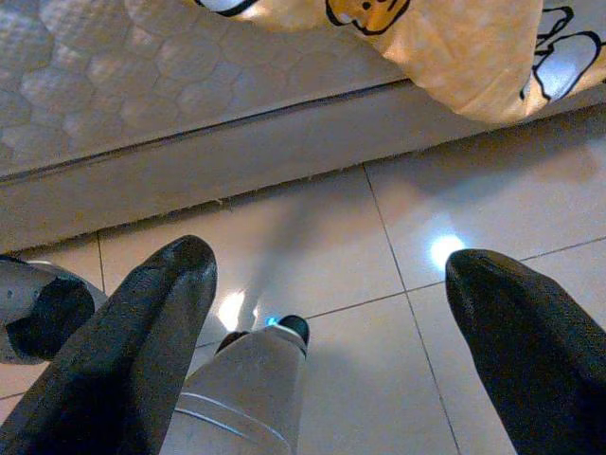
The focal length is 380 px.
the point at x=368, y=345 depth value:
0.654 m.
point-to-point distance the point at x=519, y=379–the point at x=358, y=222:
0.638 m.
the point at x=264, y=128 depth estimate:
0.523 m.
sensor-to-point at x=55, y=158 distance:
0.462 m.
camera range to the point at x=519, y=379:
0.074 m.
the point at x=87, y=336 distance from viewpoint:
0.062 m.
